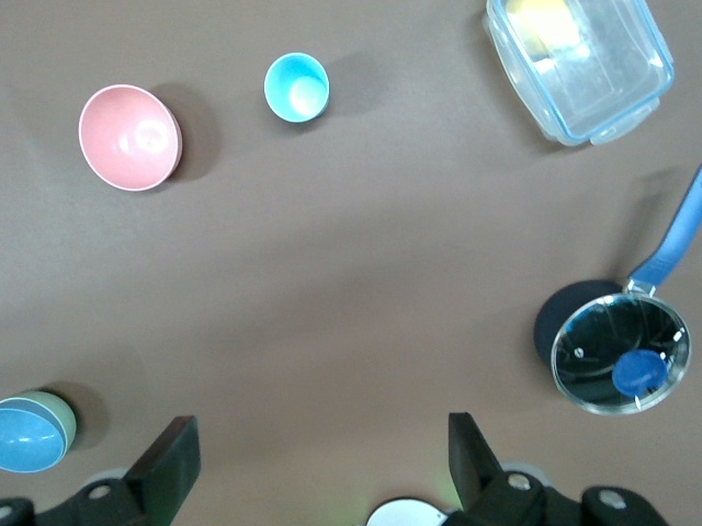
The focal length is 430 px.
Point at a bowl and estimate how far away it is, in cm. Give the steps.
Pixel: (129, 137)
Opposite edges: (94, 171), (163, 103)
Size in the image = sqrt((163 - 94)^2 + (171 - 103)^2) = 97 px
Actual size: about 13.1 cm
Distance from the camera = focal length * actual size / size in the image = 430 * 13.1 / 97 = 58.1 cm
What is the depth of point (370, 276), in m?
0.623
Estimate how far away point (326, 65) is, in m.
0.554
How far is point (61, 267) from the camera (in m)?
0.662
